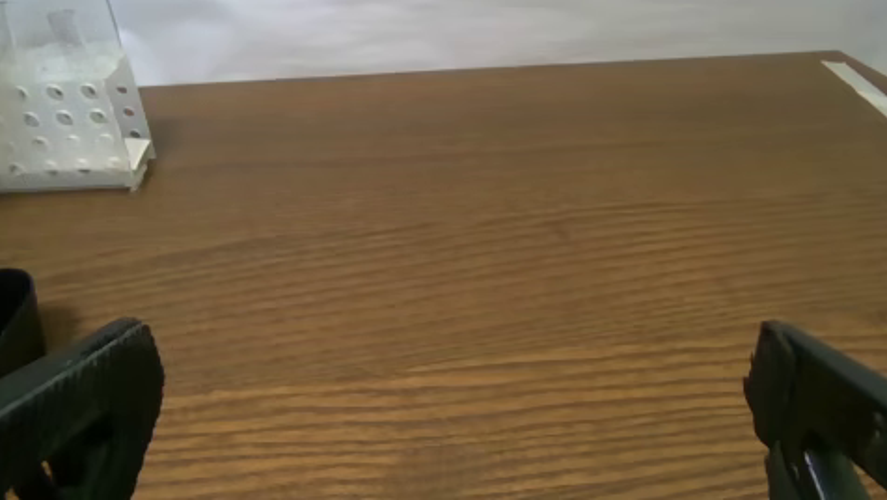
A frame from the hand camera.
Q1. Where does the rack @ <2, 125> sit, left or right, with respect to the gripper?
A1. Going by the photo, left.

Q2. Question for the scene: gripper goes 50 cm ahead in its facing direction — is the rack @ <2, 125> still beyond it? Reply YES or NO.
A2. NO.

